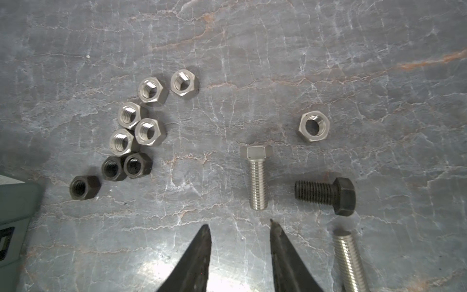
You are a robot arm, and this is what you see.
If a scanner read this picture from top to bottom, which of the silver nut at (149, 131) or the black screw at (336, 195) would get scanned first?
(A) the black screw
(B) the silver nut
(B)
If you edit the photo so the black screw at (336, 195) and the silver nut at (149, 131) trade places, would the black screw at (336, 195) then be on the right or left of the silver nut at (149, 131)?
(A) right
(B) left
(B)
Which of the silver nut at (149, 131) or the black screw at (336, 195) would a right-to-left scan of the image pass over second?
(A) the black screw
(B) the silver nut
(B)
